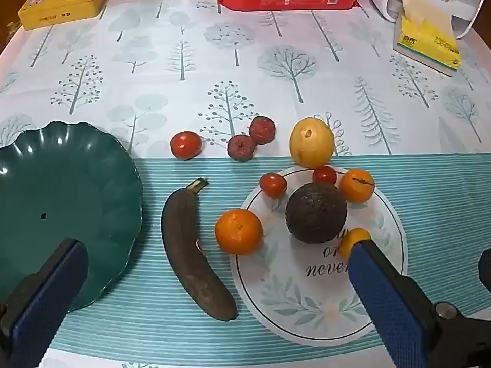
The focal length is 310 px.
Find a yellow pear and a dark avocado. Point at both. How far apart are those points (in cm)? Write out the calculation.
Yellow pear: at (311, 143), depth ≈ 32.3 cm
Dark avocado: at (316, 214), depth ≈ 26.8 cm
Offset across the image ≈ 6.7 cm
Depth offset = 32.3 - 26.8 = 5.5 cm
Total distance = sqrt(offset across the image^2 + depth offset^2) = sqrt(6.7^2 + 5.5^2) = 8.7 cm
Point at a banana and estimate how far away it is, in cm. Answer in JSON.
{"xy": [196, 252], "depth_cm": 27.6}
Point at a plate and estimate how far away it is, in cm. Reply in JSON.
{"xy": [49, 211], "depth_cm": 31.8}
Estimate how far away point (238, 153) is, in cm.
34.5
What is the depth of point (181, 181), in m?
0.348
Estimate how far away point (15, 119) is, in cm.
40.5
